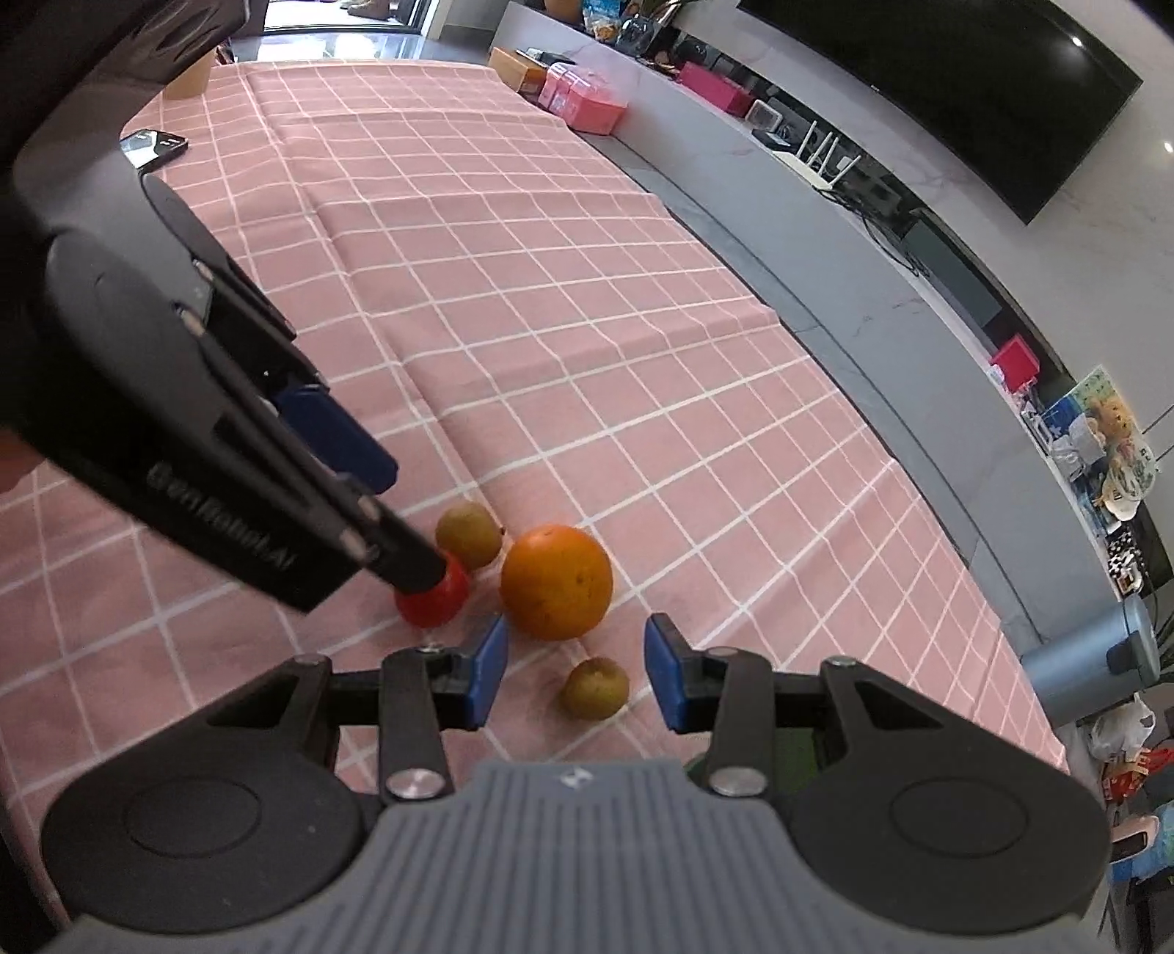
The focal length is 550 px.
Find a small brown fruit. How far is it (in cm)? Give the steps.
Position in the image: (595, 687)
Edges: (572, 669), (616, 713)
Apparent size = sqrt((616 - 572)^2 + (713 - 669)^2) = 62 px
Real size ≈ 2.3 cm
Distance = focal length * real size / apparent size = 550 * 2.3 / 62 = 20.4 cm
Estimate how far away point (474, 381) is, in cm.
27.0
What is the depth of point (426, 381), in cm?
25.8
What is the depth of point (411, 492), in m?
0.23
